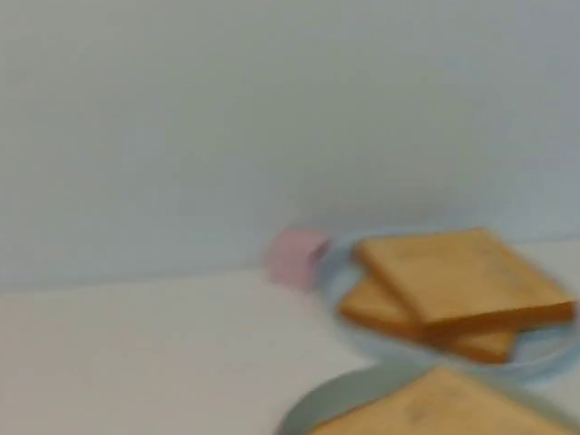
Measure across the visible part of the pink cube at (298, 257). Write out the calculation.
Physical span ≈ 3.6 cm
Endpoints: (268, 248), (315, 263)
Span in pixels = sqrt((315 - 268)^2 + (263 - 248)^2) = 49 px
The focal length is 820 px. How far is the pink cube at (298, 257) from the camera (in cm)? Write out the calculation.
Depth = focal length * physical span / span in pixels = 820 * 3.6 / 49 = 60.2 cm
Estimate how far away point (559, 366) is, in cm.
48.1
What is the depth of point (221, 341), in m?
0.48
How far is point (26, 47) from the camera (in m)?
0.52
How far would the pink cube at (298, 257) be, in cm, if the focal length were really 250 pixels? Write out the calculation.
Depth = focal length * physical span / span in pixels = 250 * 3.6 / 49 = 18.4 cm
